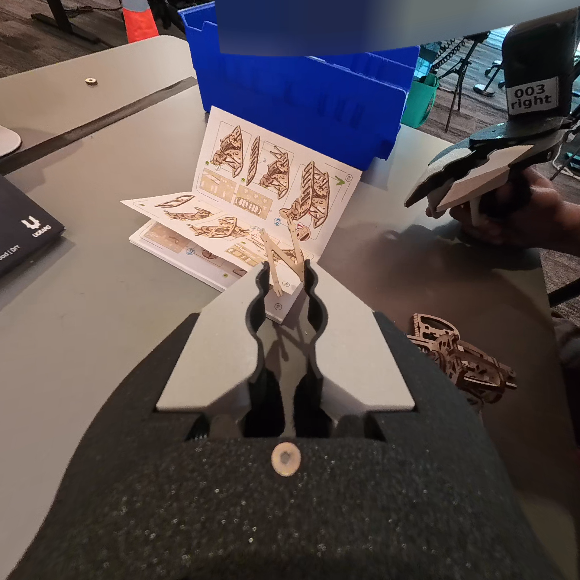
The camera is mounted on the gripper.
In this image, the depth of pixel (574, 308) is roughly 123.7cm.
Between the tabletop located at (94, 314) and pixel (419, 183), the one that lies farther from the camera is pixel (419, 183).
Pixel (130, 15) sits 115.4cm from the camera.
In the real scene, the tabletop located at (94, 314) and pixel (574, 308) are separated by 191.1cm, point to point.
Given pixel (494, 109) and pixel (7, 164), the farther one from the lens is pixel (494, 109).
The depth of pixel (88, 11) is 207.4cm.
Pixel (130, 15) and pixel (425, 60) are 223.8cm apart.
